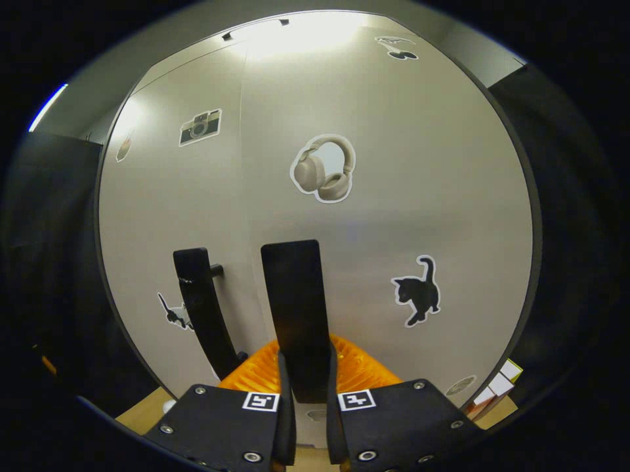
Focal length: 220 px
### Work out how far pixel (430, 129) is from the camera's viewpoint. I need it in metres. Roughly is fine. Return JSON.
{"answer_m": 0.14}

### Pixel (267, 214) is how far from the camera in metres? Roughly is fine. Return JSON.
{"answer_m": 0.15}

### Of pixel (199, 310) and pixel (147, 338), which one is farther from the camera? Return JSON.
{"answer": "pixel (147, 338)"}

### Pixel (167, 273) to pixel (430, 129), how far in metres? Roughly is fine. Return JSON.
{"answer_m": 0.28}

